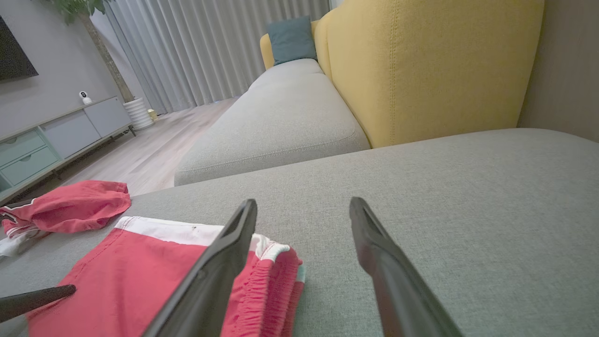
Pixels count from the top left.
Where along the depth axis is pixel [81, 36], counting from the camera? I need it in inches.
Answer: ~101.8in
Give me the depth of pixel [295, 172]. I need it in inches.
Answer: ~15.3in
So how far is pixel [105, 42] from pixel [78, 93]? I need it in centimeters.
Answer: ~92.8cm
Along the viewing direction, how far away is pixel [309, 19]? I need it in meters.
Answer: ~2.424m
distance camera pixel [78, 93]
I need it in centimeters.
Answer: ~248.8cm
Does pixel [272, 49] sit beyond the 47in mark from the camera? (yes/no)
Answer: yes
